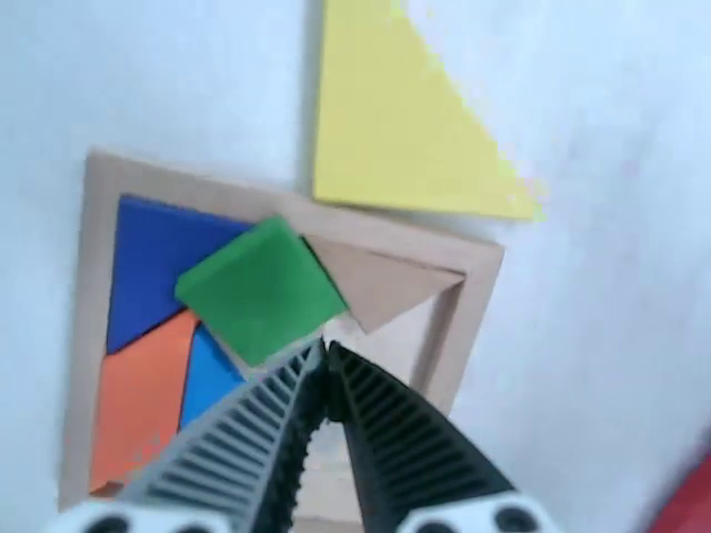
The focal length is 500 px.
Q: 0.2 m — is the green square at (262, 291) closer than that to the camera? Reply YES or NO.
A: YES
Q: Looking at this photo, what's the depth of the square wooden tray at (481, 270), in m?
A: 0.145
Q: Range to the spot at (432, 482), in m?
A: 0.087
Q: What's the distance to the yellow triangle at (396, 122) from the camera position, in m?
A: 0.133
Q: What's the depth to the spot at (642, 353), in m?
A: 0.161
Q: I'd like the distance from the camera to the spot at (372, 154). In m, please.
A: 0.135
